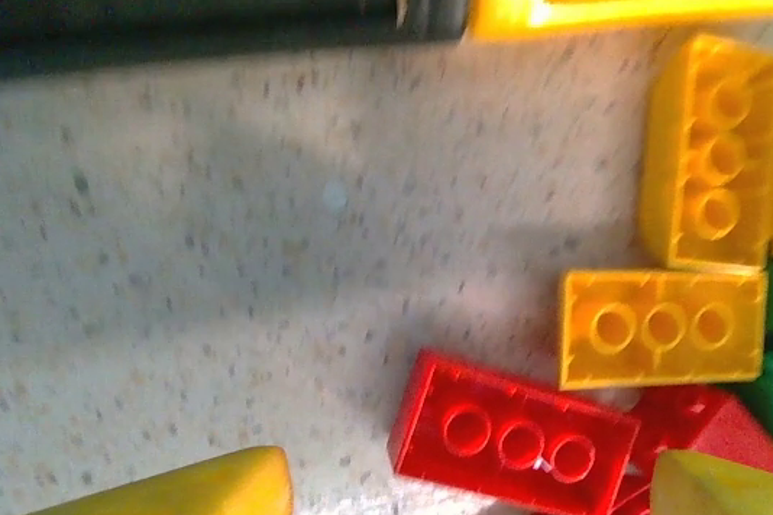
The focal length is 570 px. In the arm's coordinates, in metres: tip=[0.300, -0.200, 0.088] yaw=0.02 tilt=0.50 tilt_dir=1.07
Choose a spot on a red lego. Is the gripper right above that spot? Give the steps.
Red lego: at (476, 428)
Going straight down, the gripper lands at: (414, 395)
Offset right in the picture: about 0.017 m
Offset up in the picture: about -0.010 m
Picture right, in the arm's axes = (cos(yaw), sin(yaw)) = (cos(0.02), sin(0.02)) = (1.000, 0.020)
Picture up, in the arm's axes = (-sin(yaw), cos(yaw)) = (-0.020, 1.000)
Move = offset right * picture right + offset up * picture up = 0.017 * (1.000, 0.020) + (-0.010) * (-0.020, 1.000) = (0.017, -0.010) m
Goal = tip + move = (0.300, -0.200) + (0.017, -0.010) = (0.317, -0.210) m
Length of the move = sqrt(0.017^2 + (-0.010)^2) = 0.01972 m
Lined up (within 0.02 m)? 0.01972 < 0.02, so yes
